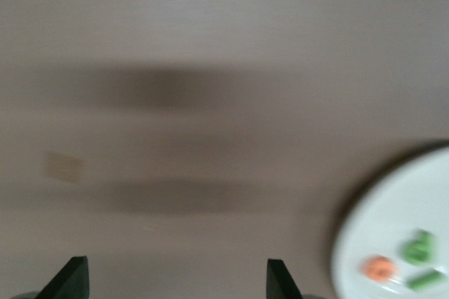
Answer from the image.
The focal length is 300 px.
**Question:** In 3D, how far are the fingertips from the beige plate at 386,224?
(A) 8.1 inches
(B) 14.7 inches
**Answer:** (A)

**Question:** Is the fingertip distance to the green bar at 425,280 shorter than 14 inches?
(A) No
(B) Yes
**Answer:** (B)

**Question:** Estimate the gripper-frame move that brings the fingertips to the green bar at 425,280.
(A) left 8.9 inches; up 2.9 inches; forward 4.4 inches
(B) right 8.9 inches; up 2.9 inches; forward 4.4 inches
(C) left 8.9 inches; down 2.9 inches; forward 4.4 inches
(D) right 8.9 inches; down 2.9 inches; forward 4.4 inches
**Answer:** (D)

